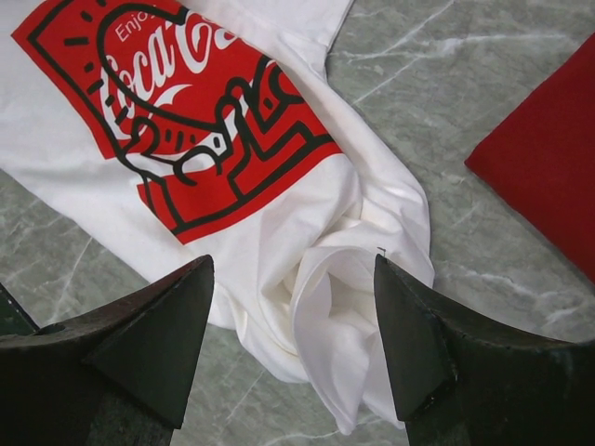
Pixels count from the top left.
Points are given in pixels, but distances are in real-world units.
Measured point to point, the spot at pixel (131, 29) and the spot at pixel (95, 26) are 3.6 cm apart.
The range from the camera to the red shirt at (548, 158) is 23.4 cm.
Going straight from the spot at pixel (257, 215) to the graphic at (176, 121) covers 10.9 cm.
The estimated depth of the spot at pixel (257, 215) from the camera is 30.0 cm.
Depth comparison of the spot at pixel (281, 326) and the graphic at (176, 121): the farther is the graphic at (176, 121).
